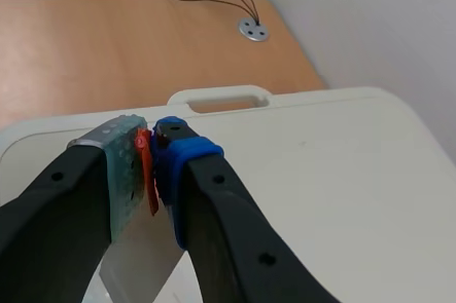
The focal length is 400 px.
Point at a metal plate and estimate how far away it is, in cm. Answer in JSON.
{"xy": [255, 32], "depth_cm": 89.6}
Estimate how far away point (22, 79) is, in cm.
66.2
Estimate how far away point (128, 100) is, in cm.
69.3
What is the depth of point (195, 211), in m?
0.094
